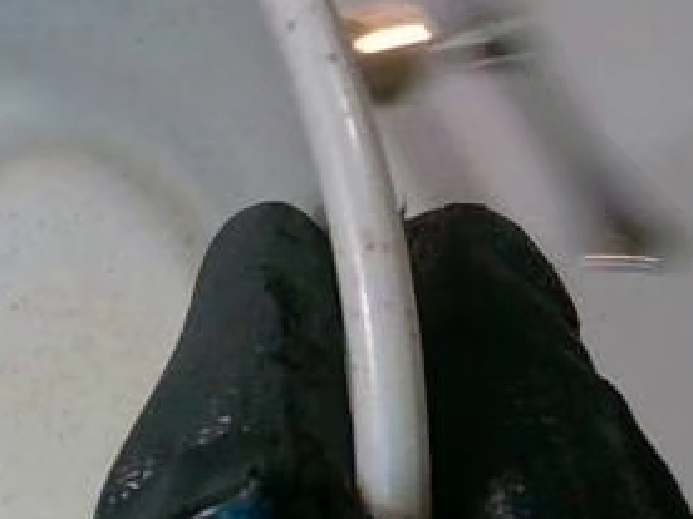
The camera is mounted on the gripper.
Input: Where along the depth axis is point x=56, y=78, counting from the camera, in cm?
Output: About 12.9 cm.
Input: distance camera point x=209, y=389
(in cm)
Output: About 6.6 cm.
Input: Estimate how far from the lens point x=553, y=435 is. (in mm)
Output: About 65 mm.
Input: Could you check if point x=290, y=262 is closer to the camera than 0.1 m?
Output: Yes.
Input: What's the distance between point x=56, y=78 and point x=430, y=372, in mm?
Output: About 78 mm.
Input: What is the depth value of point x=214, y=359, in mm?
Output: About 68 mm.
